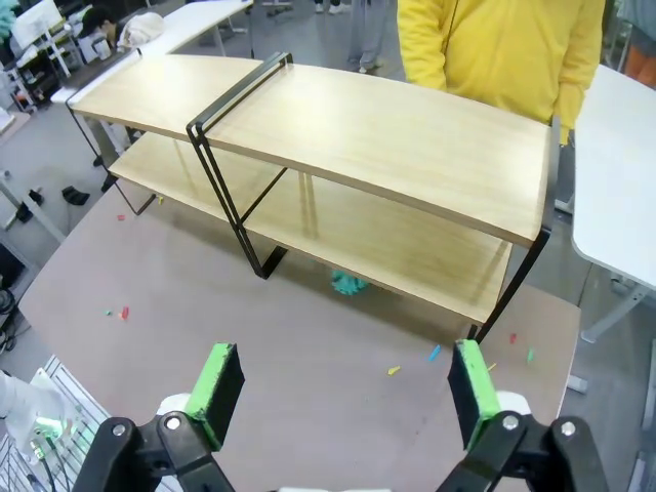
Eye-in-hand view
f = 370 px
Relative to the camera, the spot at <592, 406> is deeper than the spot at <112, 227> by 33 centimetres.
The z-distance from the camera to the spot at <247, 337> is 64 centimetres.
The camera depth at the spot at <453, 210> is 33 centimetres.
The distance between the camera and the spot at <456, 62> comes out to 60 centimetres.
The spot at <112, 227> and the spot at <453, 210> are 84 centimetres apart.
The Euclidean distance from the spot at <592, 406> to the spot at <247, 337> measures 144 centimetres.
Weighing the spot at <327, 172> against the spot at <534, 365> for camera distance, the nearer is the spot at <327, 172>.
